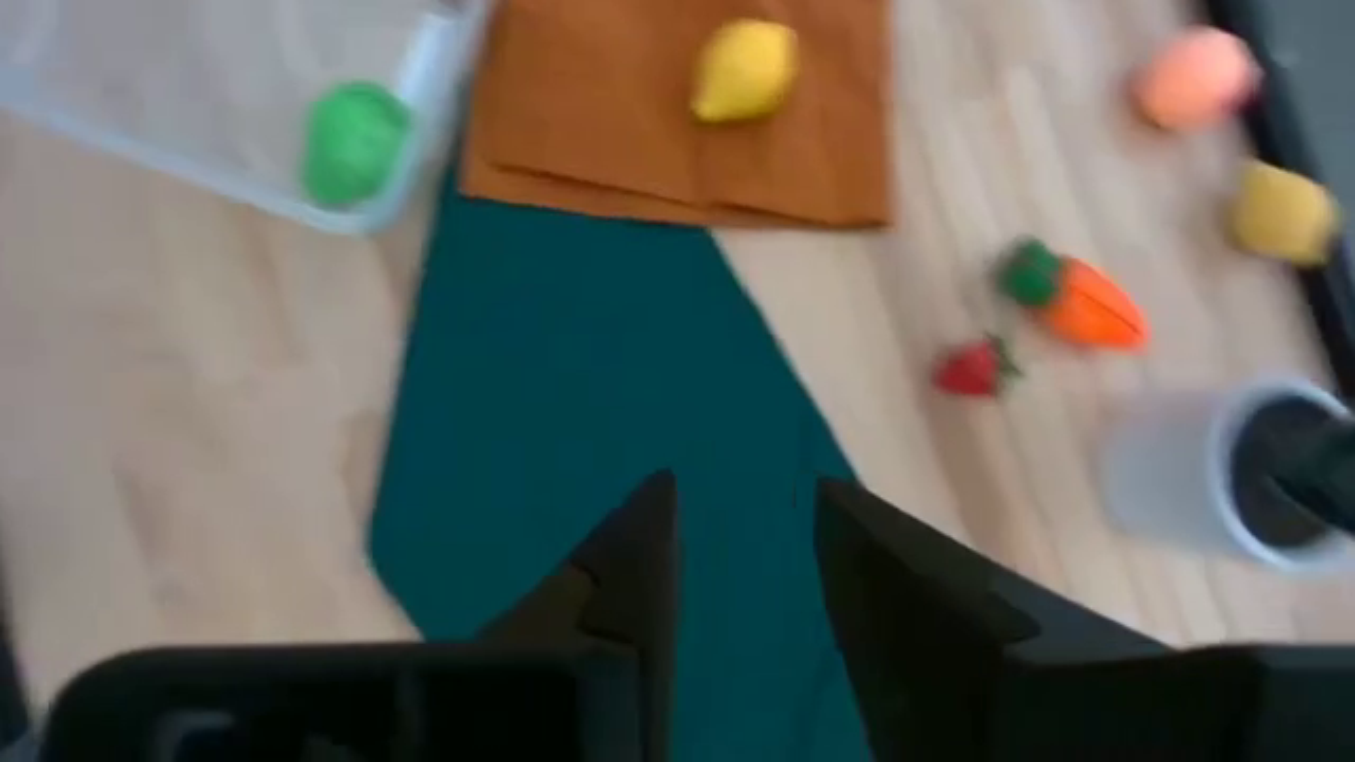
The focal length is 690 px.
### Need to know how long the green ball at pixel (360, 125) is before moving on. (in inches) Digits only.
2.1

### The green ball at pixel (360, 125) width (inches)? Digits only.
1.5

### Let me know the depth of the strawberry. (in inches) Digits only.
14.3

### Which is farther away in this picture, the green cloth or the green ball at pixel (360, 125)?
green cloth

